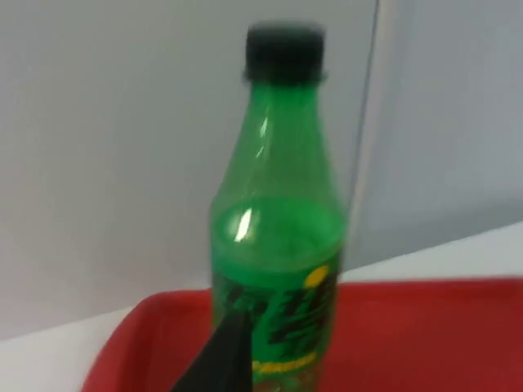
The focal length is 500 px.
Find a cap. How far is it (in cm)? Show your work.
Pixel: (283, 53)
Endpoints: (246, 53), (323, 53)
Size in the image = 323 - 246 = 77 px
Real size ≈ 2.7 cm
Distance = focal length * real size / size in the image = 500 * 2.7 / 77 = 17.5 cm
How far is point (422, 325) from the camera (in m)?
0.388
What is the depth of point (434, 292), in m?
0.410
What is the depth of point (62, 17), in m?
0.284
